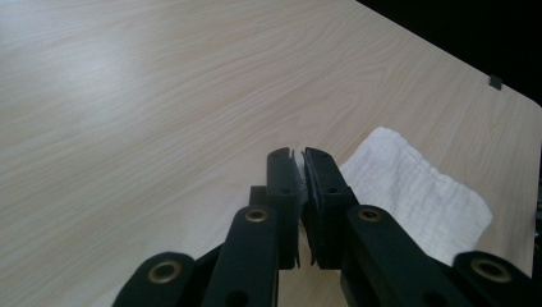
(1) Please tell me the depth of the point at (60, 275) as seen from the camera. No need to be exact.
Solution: 166 millimeters
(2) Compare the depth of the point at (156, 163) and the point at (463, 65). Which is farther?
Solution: The point at (463, 65)
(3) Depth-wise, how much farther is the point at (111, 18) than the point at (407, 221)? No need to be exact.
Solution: 81 millimeters
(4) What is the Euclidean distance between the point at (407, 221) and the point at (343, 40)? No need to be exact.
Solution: 313 millimeters
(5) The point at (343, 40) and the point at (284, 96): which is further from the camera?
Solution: The point at (343, 40)
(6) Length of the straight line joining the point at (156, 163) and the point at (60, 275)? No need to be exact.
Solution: 96 millimeters
